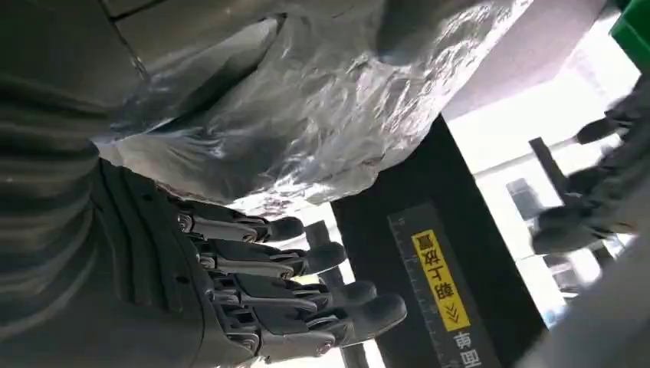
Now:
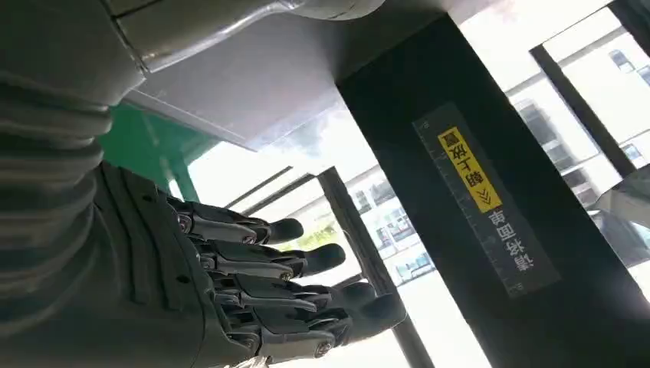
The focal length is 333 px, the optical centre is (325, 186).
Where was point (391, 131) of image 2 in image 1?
[364, 220]
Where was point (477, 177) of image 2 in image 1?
[447, 289]
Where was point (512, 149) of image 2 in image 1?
[487, 266]
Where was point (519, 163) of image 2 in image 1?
[493, 283]
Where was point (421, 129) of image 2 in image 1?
[395, 225]
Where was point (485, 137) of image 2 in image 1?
[461, 247]
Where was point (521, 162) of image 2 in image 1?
[495, 283]
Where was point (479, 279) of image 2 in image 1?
out of view
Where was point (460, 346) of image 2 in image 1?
out of view
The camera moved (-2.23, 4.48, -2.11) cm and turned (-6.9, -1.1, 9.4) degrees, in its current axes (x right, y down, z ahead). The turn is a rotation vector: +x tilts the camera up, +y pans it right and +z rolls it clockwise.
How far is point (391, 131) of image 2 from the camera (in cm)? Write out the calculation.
In image 1: (364, 220)
Lens distortion: small
Corrected for the turn = (364, 220) rotated by (6.9, 1.1, -9.4) degrees = (372, 173)
Disparity in y = 173 - 131 = 42 px
Pixels from centre = 173 - 186 = -13 px
Depth = (focal length * move down - pixels from centre * move ahead) / disparity = (333 * 4.48 - (-13) * (-2.11)) / 42 = (1491.84 - 27.43) / 42 = 1464.41 / 42 = 34.9 cm
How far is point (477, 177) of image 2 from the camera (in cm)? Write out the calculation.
In image 1: (447, 289)
Lens distortion: small
Corrected for the turn = (447, 289) rotated by (6.9, 1.1, -9.4) degrees = (463, 226)
Disparity in y = 226 - 177 = 49 px
Pixels from centre = 226 - 186 = 40 px
Depth = (focal length * move down - pixels from centre * move ahead) / disparity = (333 * 4.48 - 40 * (-2.11)) / 49 = (1491.84 - (-84.4)) / 49 = 1576.24 / 49 = 32.2 cm
